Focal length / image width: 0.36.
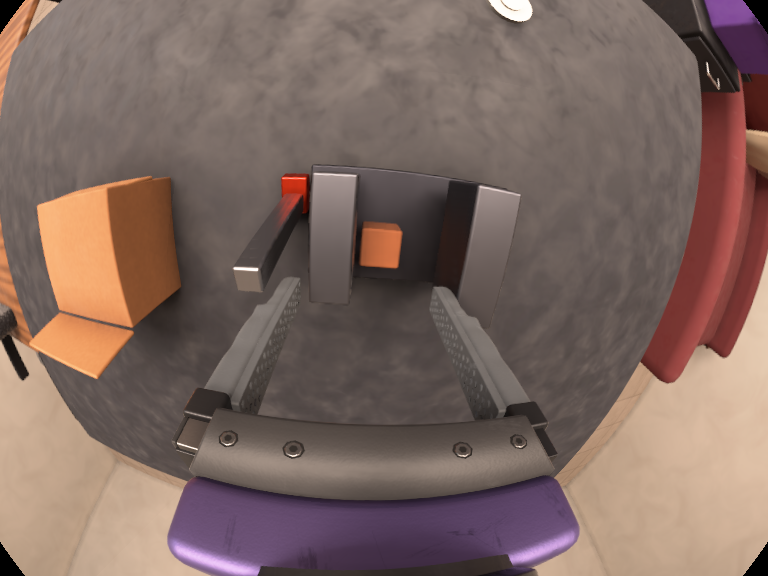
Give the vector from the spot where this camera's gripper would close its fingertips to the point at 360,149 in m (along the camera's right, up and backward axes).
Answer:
(-0.009, 0.121, -0.046)

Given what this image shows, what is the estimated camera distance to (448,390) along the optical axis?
0.33 metres

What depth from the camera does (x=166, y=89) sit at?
6.45 inches

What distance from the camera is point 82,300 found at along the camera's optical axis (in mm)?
153

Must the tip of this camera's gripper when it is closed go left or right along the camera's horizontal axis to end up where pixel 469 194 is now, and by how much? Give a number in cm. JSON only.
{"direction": "right", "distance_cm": 5.8}

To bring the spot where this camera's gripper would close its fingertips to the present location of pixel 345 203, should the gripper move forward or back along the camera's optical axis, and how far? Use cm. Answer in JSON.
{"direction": "back", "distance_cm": 2.2}

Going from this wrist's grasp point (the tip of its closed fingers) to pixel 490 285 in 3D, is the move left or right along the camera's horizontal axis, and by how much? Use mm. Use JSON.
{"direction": "right", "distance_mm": 73}

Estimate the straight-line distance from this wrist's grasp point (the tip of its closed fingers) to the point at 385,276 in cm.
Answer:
6.4

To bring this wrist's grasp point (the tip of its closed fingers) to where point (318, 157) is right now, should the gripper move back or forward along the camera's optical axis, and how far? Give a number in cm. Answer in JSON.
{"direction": "forward", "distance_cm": 4.6}

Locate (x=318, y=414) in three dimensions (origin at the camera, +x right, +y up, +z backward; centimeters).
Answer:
(-8.7, -16.8, -33.6)

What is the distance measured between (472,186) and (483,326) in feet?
0.28

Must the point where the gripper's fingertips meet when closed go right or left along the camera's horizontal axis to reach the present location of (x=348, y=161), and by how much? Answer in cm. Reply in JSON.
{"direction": "left", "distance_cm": 2.0}

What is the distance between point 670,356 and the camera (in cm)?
69.0

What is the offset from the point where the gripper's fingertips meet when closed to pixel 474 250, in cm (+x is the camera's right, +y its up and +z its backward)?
(6.0, 2.4, 2.3)

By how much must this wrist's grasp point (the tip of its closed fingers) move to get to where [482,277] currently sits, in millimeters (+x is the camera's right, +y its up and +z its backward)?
(67, 10, 17)

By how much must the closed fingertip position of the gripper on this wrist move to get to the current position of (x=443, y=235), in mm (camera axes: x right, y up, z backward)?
(52, 41, -20)

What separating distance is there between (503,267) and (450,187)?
6.6cm

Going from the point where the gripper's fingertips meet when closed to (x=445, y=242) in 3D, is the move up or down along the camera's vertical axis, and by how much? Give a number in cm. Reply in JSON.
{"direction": "up", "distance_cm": 3.5}

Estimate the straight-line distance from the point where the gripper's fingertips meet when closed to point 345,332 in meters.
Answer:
0.13

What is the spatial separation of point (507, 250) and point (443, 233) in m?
0.05
